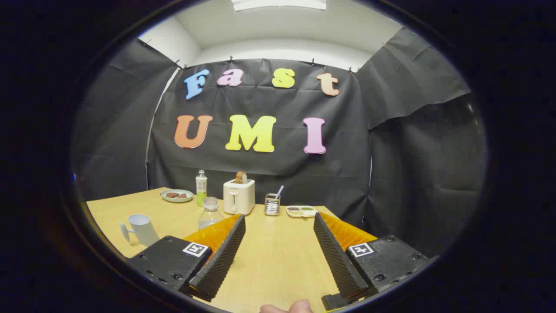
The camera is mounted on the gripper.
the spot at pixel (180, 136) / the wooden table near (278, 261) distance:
1087 mm
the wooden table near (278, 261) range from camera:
266 mm
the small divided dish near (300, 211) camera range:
642 mm
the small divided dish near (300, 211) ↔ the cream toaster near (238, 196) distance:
310 mm
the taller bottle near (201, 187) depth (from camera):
637 mm
